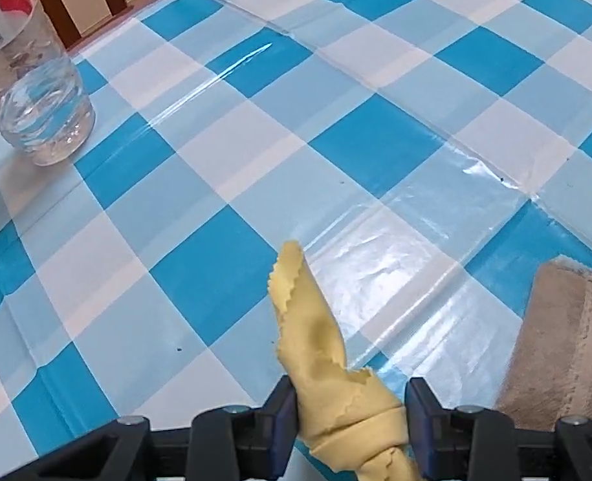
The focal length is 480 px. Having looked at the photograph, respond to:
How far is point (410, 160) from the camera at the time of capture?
251 mm

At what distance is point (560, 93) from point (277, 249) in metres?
0.202

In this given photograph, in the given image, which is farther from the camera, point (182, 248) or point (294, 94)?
point (294, 94)

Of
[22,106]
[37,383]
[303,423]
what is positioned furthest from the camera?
[22,106]

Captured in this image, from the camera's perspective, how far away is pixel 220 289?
0.756 feet

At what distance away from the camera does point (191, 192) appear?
0.264 meters

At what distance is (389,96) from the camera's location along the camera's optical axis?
27.7 cm

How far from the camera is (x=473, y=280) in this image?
8.32 inches

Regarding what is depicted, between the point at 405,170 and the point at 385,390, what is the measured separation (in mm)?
140

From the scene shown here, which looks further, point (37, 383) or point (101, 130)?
point (101, 130)

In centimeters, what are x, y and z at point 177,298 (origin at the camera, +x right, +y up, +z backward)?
(-5.9, -2.8, -23.2)

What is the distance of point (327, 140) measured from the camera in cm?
26.6

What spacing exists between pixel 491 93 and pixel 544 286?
134mm

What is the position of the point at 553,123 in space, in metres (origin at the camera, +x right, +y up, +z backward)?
(0.150, 0.072, -0.250)

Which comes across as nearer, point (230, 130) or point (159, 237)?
point (159, 237)

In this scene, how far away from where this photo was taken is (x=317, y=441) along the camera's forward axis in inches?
5.37

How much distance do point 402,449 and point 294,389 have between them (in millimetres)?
37

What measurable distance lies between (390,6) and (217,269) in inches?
9.28

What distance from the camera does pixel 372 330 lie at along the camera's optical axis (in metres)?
0.208

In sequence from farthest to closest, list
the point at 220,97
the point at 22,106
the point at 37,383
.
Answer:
the point at 220,97 → the point at 22,106 → the point at 37,383

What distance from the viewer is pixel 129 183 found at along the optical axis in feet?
0.904

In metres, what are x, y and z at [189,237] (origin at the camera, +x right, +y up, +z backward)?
(-0.056, 0.002, -0.249)

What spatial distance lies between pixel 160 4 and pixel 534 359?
0.397 metres
